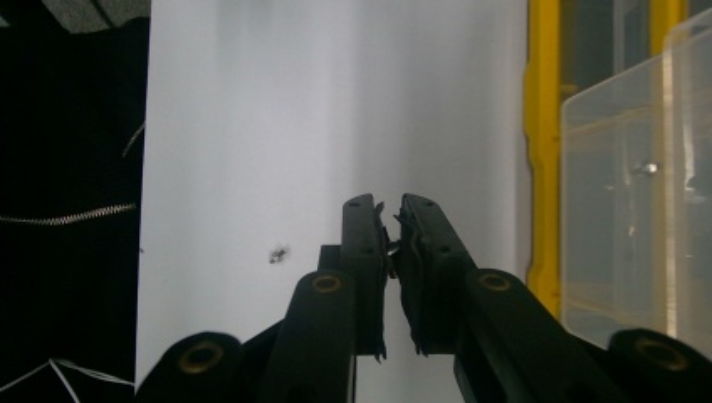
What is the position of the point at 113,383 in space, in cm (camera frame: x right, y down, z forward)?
(-19.2, 14.5, 28.8)

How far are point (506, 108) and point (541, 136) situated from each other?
0.04 metres

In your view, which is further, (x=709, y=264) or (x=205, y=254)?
(x=205, y=254)

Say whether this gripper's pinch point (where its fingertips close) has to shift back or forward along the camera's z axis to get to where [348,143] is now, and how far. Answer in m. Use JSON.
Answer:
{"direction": "forward", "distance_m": 0.171}

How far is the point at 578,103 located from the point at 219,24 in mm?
268

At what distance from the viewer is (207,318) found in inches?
10.54

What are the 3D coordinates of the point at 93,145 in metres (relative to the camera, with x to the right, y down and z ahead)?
(-0.212, -0.045, 0.293)

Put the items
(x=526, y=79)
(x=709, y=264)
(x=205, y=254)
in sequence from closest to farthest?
(x=709, y=264) → (x=205, y=254) → (x=526, y=79)

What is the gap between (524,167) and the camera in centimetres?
30.2

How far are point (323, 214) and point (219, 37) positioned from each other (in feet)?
0.50

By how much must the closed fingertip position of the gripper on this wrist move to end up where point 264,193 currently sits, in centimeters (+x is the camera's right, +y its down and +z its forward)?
(-7.7, -1.2, 16.2)

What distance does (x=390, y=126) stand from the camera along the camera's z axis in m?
0.29

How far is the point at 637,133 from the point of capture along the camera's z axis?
0.649ft

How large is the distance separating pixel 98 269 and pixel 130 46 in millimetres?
237

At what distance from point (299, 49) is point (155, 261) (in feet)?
0.62

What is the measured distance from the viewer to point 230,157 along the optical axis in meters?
0.27

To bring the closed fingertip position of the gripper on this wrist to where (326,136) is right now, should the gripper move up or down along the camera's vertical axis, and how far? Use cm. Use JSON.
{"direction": "up", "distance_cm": 5.6}

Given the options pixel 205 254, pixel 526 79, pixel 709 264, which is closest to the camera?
pixel 709 264

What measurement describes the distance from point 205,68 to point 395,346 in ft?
0.84

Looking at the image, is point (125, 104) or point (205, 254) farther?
point (125, 104)

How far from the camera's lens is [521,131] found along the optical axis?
30.3 centimetres

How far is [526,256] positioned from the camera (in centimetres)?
30.0

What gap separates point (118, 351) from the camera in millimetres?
281

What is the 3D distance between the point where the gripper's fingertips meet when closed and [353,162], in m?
0.17

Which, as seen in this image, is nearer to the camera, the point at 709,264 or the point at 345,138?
the point at 709,264

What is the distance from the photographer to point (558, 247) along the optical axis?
276 millimetres

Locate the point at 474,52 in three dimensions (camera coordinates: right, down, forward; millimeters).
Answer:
(98, -122, 298)
